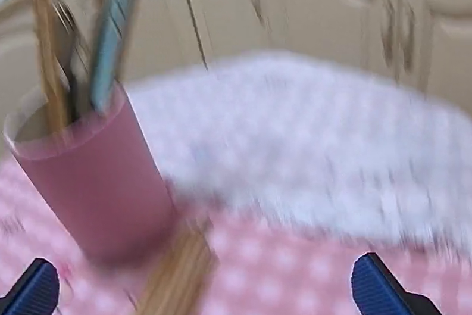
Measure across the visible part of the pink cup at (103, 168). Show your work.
Physical size: about 7.4 cm
Opposite edges: (41, 196), (148, 148)
Size in pixels = sqrt((148 - 41)^2 + (196 - 148)^2) = 117 px
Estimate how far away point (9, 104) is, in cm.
103.1
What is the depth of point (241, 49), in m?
1.147
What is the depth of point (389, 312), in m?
0.085
